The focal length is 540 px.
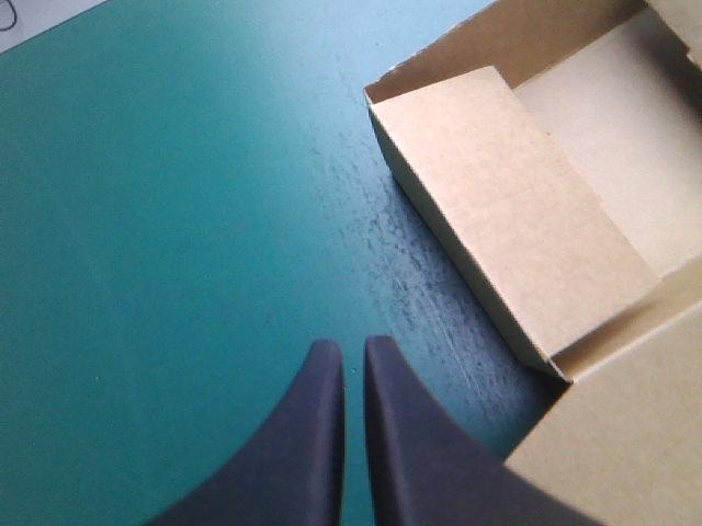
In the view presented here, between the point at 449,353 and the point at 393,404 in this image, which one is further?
the point at 449,353

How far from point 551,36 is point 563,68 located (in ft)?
0.144

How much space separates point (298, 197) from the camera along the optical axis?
1.491 feet

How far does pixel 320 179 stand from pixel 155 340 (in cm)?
18.9

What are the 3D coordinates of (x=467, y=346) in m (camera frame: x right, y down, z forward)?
(0.087, 0.080, 0.390)

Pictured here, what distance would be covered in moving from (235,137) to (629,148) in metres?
0.319

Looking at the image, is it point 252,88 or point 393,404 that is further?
point 252,88

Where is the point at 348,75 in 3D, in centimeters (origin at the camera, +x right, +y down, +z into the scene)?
(0.1, -14.2, 47.9)

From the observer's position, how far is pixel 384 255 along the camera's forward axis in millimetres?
424

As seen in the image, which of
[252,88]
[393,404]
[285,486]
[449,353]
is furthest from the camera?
[252,88]

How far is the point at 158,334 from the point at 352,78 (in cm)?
27.3

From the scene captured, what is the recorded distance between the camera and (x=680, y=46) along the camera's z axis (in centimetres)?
41.5

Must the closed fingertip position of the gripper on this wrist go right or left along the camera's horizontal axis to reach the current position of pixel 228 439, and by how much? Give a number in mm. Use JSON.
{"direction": "left", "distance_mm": 90}

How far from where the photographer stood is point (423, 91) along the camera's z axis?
1.151 ft

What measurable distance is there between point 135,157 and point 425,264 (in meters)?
0.285

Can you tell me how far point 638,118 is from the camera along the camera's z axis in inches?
16.00

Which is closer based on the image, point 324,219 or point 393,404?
point 393,404

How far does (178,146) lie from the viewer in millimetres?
495

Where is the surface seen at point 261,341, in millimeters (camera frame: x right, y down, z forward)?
(-67, 83, 425)

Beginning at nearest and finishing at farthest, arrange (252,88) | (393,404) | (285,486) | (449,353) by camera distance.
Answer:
1. (285,486)
2. (393,404)
3. (449,353)
4. (252,88)

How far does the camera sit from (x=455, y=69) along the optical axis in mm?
372

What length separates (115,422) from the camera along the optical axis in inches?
16.99

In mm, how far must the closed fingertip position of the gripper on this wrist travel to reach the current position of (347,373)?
292

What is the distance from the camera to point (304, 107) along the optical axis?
0.479 meters

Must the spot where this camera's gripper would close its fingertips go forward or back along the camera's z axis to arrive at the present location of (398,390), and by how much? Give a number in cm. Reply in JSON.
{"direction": "back", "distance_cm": 2.9}

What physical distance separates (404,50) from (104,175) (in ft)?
0.964

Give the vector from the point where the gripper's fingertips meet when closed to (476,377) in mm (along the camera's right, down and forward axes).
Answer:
(90, 68, 263)
